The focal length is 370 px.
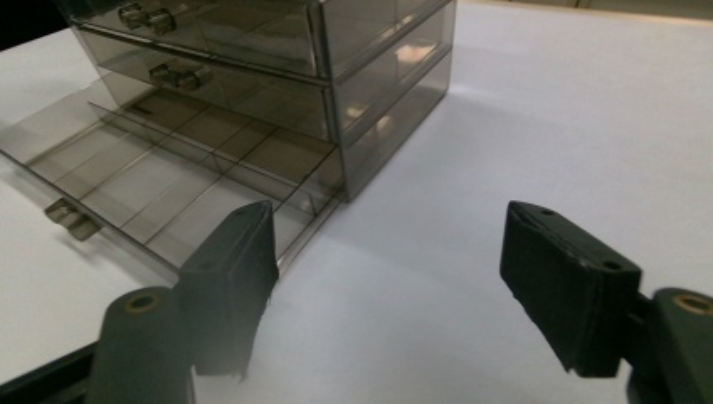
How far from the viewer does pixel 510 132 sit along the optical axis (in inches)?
9.04

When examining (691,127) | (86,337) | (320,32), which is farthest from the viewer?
(691,127)

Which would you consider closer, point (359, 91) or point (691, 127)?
point (359, 91)

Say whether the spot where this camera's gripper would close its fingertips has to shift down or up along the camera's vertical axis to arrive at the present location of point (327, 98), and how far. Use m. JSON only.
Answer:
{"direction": "up", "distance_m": 0.051}

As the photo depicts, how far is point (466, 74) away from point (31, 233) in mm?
309

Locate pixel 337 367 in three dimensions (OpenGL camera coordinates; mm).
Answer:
(-7, -65, -142)

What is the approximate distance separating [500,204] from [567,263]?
0.123 meters

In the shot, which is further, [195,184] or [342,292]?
[195,184]

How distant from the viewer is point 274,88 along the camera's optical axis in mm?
175

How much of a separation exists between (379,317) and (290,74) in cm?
11.3

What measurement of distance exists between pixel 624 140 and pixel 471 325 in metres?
0.155

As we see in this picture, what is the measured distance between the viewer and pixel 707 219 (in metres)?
0.170

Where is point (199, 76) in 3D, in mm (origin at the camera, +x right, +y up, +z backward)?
(-88, 70, -205)

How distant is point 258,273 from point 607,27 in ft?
1.213

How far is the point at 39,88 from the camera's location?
353mm

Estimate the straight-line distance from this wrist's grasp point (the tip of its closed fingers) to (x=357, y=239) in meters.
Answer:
0.073

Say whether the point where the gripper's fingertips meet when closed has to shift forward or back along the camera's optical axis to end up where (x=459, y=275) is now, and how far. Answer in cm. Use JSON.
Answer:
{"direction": "forward", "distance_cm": 5.2}

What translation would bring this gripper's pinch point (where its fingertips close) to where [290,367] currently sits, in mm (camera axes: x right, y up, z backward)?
(-35, -59, -31)

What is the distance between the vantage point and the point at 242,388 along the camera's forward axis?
140 mm

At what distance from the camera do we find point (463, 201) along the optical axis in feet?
0.638

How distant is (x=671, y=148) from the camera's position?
20.4 centimetres

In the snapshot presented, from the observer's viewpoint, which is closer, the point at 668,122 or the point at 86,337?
the point at 86,337

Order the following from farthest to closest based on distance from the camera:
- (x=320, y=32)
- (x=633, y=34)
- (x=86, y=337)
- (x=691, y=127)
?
1. (x=633, y=34)
2. (x=691, y=127)
3. (x=86, y=337)
4. (x=320, y=32)

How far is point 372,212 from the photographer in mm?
196

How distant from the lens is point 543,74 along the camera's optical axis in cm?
27.2

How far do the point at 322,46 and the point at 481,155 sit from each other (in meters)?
0.120

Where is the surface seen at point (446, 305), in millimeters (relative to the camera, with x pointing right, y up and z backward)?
(38, -44, -155)
